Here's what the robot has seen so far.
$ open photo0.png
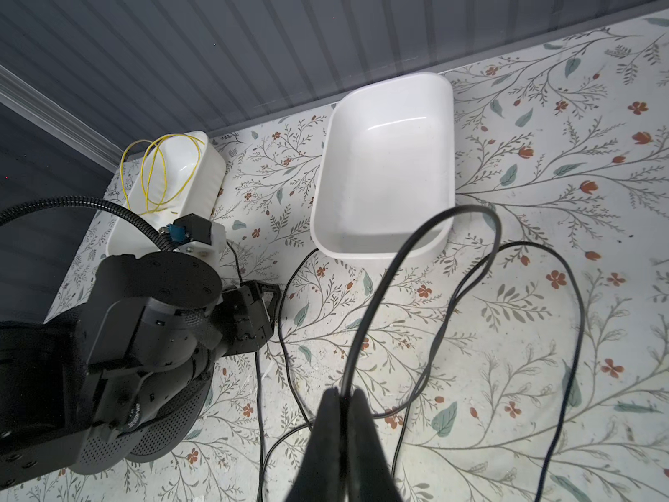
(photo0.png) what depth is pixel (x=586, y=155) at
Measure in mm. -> 300 mm
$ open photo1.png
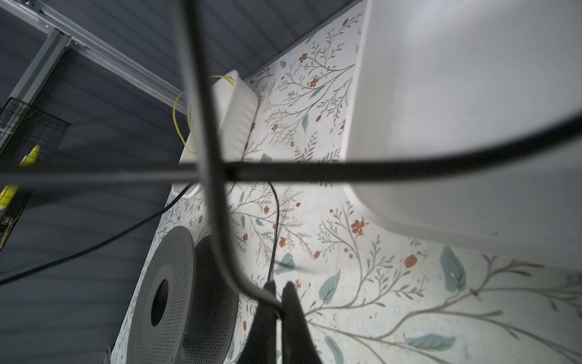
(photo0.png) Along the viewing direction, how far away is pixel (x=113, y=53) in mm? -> 530 mm
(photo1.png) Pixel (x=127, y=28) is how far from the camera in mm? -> 510 mm
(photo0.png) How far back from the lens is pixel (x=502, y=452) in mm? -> 242 mm
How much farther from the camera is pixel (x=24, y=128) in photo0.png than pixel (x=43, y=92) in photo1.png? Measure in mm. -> 126 mm
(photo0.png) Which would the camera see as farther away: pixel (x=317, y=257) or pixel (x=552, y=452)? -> pixel (x=317, y=257)
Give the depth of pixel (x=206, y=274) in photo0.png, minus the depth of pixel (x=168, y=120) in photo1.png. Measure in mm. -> -495 mm
